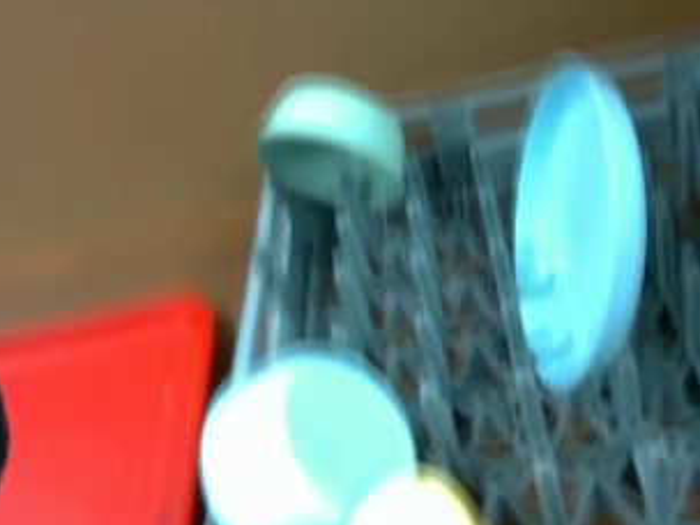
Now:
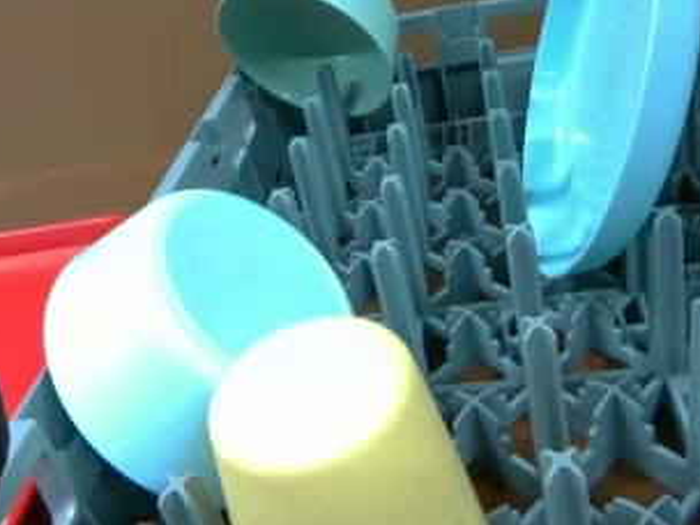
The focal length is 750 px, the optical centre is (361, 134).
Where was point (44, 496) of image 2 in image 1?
out of view
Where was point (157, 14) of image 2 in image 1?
[184, 108]
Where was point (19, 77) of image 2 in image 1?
[65, 166]
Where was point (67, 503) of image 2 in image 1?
out of view
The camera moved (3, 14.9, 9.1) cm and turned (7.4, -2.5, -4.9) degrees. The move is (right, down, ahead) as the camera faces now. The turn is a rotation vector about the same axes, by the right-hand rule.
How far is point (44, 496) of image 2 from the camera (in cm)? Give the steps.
In image 1: out of view, so can't triangulate
Depth by eye ≈ 23.8 cm
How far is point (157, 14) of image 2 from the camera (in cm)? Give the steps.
In image 1: (184, 108)
Lens distortion: small
With the camera's turn undone = (184, 108) rotated by (-7.4, 2.5, 4.9) degrees = (217, 191)
Parallax in y = 191 - 14 = 177 px
Pixels from centre = 191 - 134 = 57 px
Depth = (focal length × move down - pixels from centre × move ahead) / parallax = (750 × 14.9 - 57 × 9.1) / 177 = (11175 - 518.7) / 177 = 10656.3 / 177 = 60.2 cm
